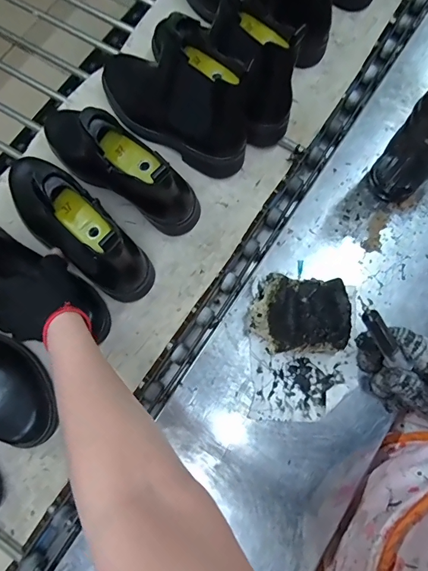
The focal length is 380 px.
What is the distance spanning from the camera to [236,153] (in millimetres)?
511

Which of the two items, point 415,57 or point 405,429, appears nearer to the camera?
point 405,429

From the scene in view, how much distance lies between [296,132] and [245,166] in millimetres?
97

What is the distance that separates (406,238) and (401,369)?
18.5cm

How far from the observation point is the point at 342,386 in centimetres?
43.3

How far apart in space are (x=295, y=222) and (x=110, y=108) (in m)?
0.320

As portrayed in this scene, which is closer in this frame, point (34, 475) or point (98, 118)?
point (98, 118)

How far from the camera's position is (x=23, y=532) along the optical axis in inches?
17.71

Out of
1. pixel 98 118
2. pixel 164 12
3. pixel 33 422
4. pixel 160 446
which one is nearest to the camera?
pixel 160 446

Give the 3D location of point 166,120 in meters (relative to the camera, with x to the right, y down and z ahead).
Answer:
(-0.063, -0.220, 0.504)

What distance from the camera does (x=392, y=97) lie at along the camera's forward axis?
0.547 metres

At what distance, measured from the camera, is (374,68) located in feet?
1.931

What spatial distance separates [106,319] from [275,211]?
0.274 meters

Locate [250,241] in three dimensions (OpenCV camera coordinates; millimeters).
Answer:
(50, -60, 521)

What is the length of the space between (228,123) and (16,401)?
418 millimetres

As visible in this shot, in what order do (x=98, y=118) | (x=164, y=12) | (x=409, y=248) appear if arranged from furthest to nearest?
1. (x=164, y=12)
2. (x=409, y=248)
3. (x=98, y=118)

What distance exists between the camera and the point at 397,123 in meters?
0.525

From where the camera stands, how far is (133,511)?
0.722 feet

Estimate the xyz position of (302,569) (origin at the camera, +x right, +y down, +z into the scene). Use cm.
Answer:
(9.8, 31.3, 41.6)

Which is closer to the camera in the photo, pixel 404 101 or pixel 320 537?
pixel 320 537

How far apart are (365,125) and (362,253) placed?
19.5 centimetres

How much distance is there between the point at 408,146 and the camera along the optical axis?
0.424m

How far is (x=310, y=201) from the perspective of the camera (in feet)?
1.647
